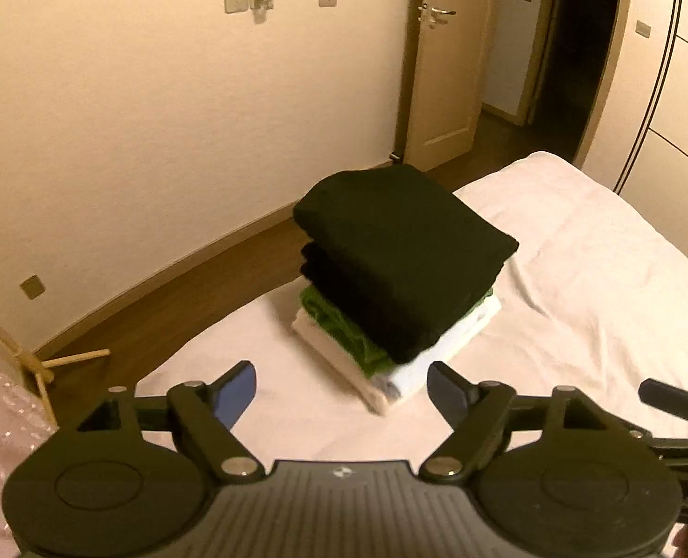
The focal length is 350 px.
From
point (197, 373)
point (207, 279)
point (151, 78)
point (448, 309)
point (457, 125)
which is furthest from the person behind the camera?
point (457, 125)

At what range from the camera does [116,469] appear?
5.0 cm

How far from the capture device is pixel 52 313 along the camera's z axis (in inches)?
39.28

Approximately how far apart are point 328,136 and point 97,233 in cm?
104.3

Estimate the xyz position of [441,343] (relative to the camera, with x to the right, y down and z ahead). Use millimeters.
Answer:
(128, 84, 444)

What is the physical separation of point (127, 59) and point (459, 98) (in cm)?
169.6

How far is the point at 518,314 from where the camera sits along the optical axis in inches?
22.44

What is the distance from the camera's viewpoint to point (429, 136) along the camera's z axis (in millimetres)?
1775

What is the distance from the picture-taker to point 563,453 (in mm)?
55

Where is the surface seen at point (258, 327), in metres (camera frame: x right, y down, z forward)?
(-0.127, 0.071, 0.502)

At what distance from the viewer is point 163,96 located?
885 millimetres

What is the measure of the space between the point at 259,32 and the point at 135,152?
1.901 feet

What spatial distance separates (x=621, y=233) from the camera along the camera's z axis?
0.733 metres

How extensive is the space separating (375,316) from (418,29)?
1550 mm

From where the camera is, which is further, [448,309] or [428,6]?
[428,6]

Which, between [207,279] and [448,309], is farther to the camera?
[207,279]

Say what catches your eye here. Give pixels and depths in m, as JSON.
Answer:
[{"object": "green garment", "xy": [335, 326], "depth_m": 0.441}, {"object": "cream wall", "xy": [162, 125], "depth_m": 0.951}, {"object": "wooden door", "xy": [442, 79], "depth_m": 1.540}, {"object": "black garment", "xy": [405, 228], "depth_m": 0.401}, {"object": "bed", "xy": [605, 284], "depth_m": 0.609}]

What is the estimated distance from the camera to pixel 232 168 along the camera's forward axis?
1.257 m
